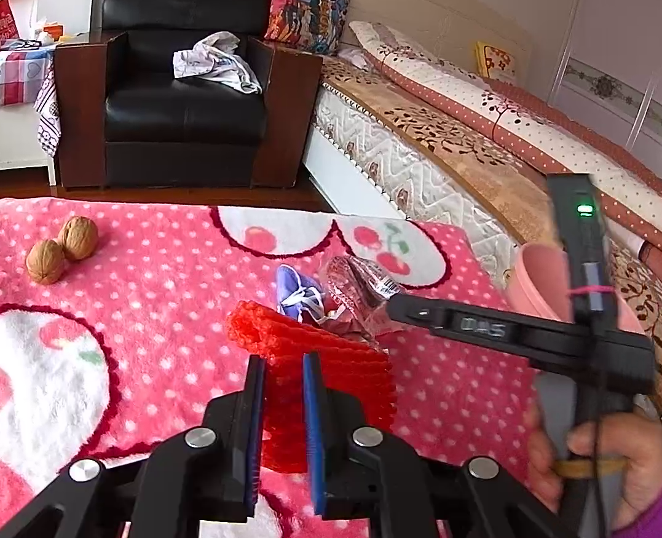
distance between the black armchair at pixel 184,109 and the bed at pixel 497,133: 94.8 cm
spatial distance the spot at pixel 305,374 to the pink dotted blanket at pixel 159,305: 18.4 cm
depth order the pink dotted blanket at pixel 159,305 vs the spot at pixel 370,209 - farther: the spot at pixel 370,209
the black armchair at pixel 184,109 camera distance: 108.0 cm
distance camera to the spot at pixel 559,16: 204.9 cm
